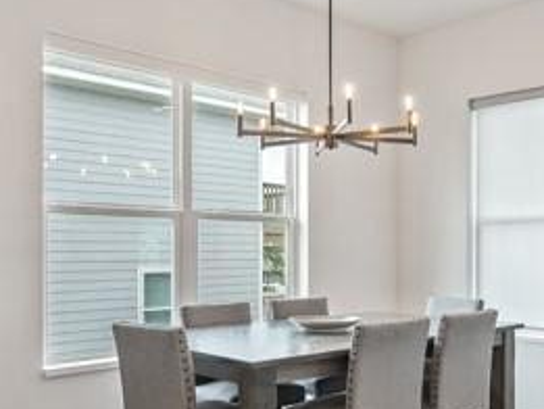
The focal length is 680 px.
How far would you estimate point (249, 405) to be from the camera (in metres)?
2.40

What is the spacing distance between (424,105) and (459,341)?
2804mm

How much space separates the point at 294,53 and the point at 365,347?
9.16ft

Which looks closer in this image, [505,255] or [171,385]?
[171,385]

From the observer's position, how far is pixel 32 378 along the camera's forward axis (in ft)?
11.8

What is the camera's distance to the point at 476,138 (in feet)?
16.3

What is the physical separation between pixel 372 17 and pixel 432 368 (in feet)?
10.0

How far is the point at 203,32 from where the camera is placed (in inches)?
171

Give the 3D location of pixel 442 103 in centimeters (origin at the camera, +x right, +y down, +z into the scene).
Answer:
(132, -78, 511)

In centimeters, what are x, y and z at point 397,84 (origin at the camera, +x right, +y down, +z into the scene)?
(103, -98, 551)

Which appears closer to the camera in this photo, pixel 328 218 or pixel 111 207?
pixel 111 207

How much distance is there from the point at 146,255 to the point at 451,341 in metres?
1.97

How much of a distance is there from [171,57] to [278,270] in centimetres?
154

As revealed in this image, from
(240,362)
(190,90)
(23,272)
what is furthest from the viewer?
(190,90)

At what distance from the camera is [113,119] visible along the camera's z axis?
4.03 m

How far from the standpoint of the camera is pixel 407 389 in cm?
268

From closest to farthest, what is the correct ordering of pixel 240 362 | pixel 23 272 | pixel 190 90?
pixel 240 362
pixel 23 272
pixel 190 90

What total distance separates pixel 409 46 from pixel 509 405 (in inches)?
124

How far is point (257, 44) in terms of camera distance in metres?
4.61

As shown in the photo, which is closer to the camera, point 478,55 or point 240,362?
point 240,362

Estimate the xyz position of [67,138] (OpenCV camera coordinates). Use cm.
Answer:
(-105, -34, 387)

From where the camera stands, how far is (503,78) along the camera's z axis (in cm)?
469

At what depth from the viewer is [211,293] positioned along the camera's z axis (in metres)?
4.32
